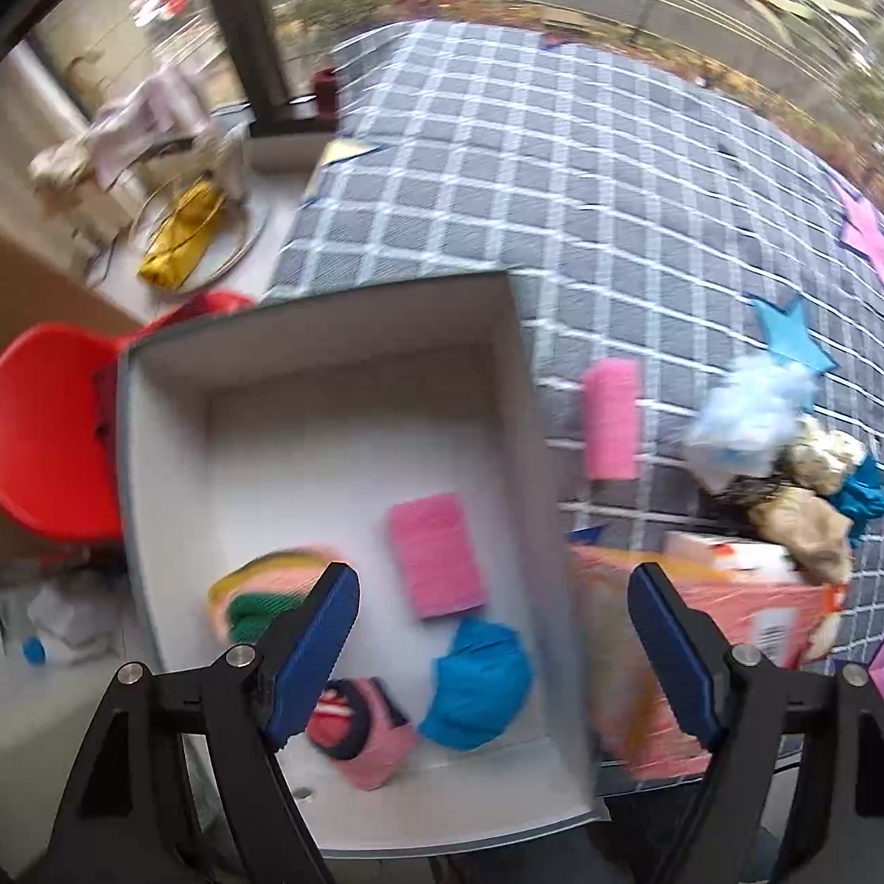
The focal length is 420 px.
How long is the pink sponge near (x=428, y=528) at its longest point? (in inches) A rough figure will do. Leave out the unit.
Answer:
3
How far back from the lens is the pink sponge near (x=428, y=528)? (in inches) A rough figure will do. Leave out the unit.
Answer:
10
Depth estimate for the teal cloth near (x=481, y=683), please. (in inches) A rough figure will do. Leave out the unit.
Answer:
8
